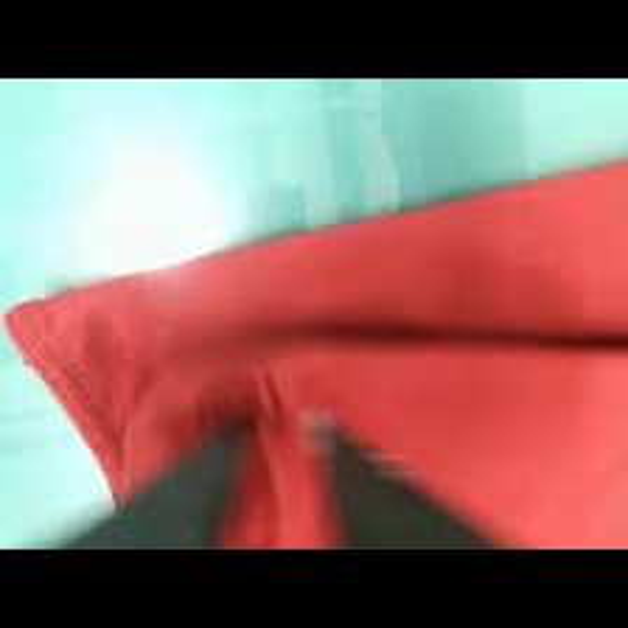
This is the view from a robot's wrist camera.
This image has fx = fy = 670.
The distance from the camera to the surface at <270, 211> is 245 millimeters.
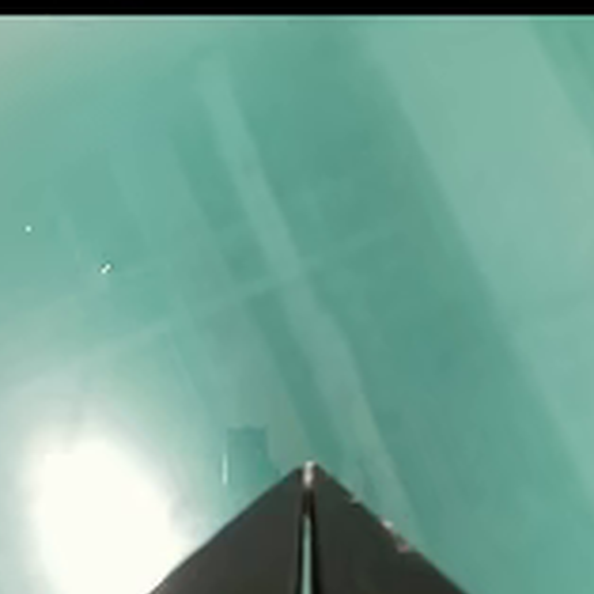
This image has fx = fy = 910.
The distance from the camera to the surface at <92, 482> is 452 millimeters.
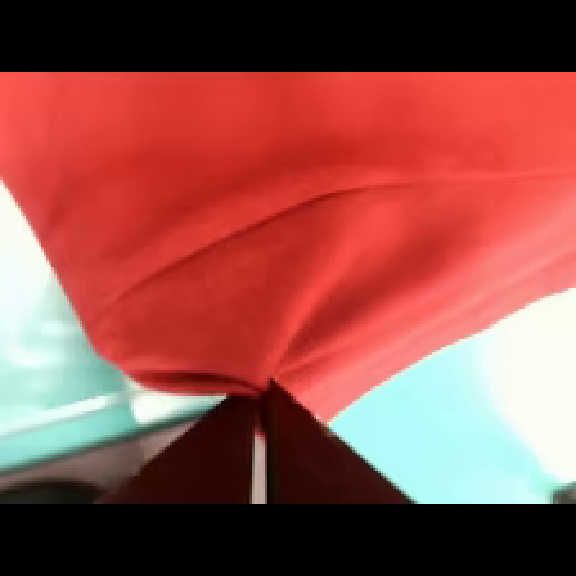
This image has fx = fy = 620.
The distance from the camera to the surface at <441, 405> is 310 millimeters.
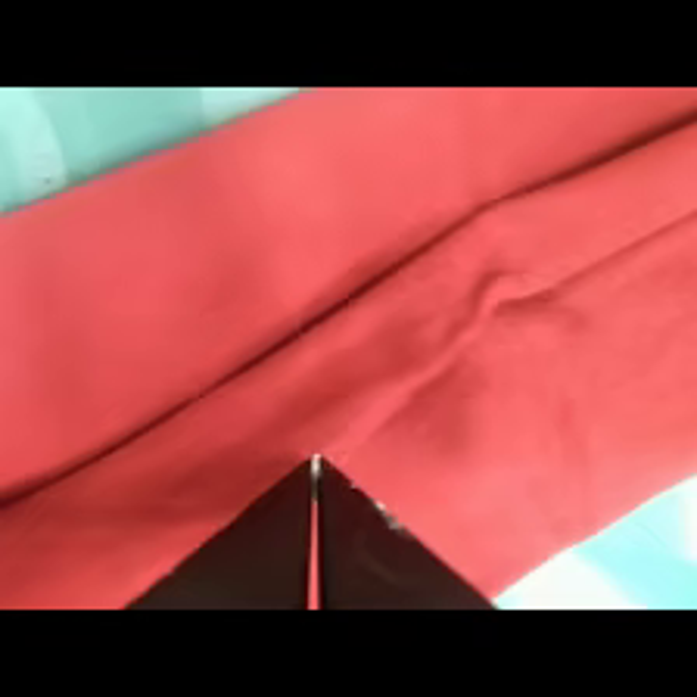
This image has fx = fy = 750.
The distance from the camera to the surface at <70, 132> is 175 millimeters.
